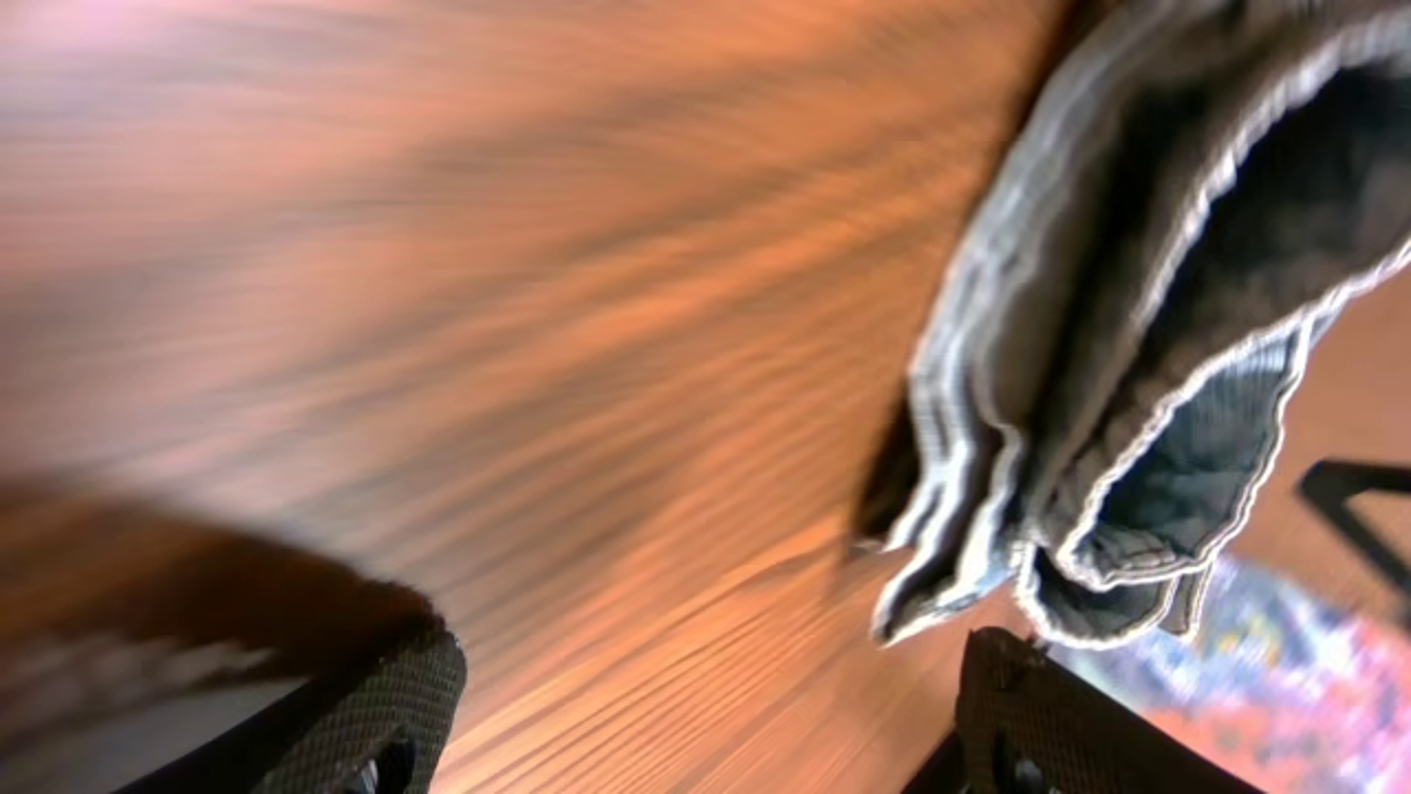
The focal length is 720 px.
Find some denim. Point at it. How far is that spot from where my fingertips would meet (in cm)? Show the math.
Where the fingertips would meet: pixel (700, 653), depth ≈ 9.5 cm
Denim: pixel (1193, 217), depth ≈ 14.7 cm
Forward = object depth − fingertip depth = 14.7 − 9.5 = 5.2 cm
Right of the fingertips ≈ 10.2 cm
Down from the fingertips ≈ -7.2 cm
Distance = √(forward² + right² + down²) = √(5.2² + 10.2² + (-7.2)²) = 13.5 cm
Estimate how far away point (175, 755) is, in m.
0.076
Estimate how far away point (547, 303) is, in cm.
8.6
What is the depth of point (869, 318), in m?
0.148
